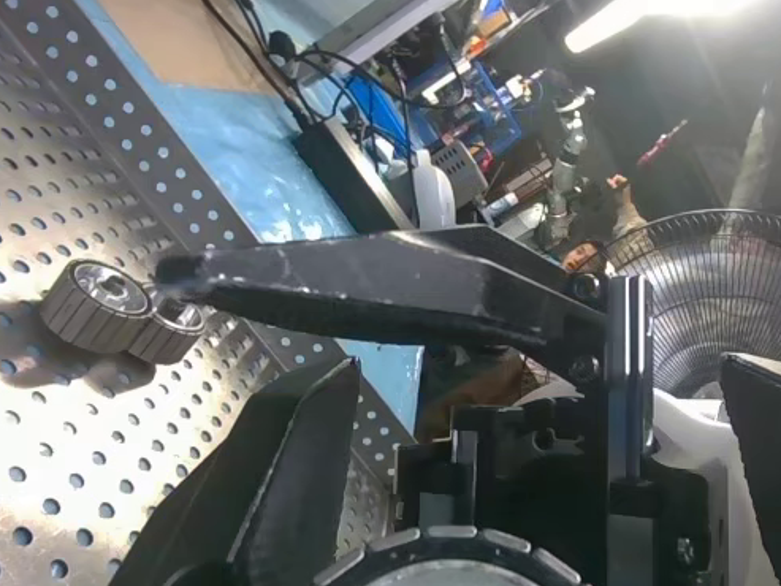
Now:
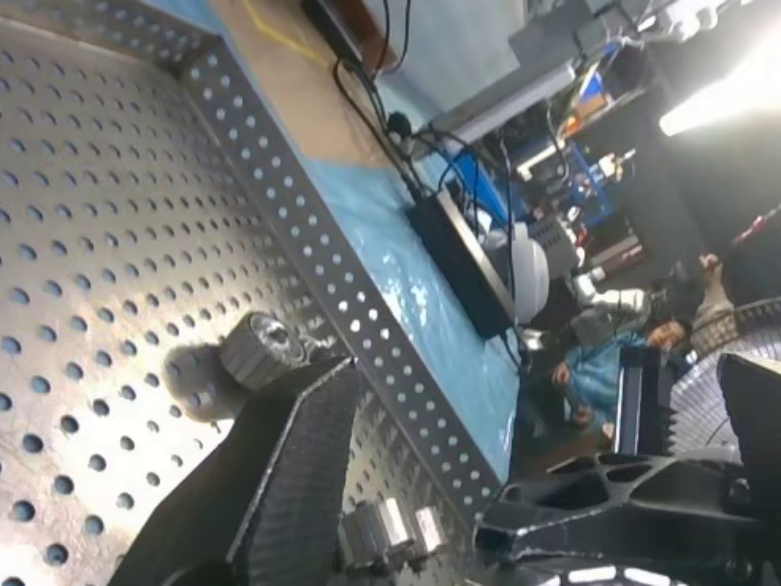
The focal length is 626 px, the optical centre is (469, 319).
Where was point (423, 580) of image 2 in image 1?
hidden
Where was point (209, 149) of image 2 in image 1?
[23, 71]
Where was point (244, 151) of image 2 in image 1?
[70, 72]
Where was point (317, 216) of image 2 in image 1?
[169, 147]
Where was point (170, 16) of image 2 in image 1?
out of view
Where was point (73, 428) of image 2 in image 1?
out of view
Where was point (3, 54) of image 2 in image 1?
out of view
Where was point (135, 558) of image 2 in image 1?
on the gripper
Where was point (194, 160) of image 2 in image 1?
out of view
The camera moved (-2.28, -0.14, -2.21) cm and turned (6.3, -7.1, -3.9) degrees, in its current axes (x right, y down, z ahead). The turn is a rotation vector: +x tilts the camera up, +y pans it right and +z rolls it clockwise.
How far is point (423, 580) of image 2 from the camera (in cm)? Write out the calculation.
In image 1: hidden, so can't triangulate
Estimated depth ~ 33.7 cm
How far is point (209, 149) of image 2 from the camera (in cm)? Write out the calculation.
In image 1: (23, 71)
Lens distortion: too large to triangulate
Estimated depth ~ 38.1 cm
